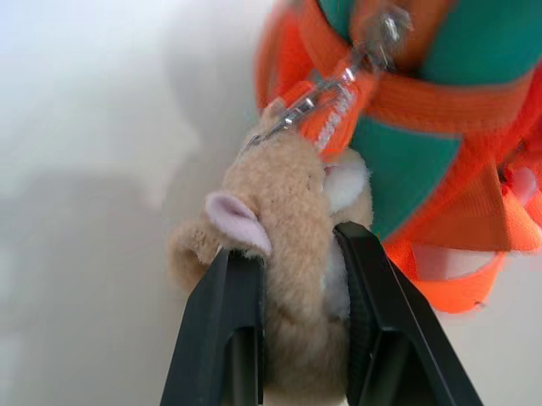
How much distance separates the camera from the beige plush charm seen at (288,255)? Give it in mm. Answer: 69 millimetres, roughly.
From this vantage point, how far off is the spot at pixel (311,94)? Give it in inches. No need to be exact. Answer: Its depth is about 3 inches.
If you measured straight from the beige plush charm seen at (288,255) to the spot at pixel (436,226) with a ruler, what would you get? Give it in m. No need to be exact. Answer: roughly 0.07 metres
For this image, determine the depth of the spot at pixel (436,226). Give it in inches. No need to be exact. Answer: That's 5 inches.
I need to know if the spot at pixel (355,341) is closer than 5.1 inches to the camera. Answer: Yes.
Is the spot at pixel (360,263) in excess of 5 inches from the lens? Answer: No.
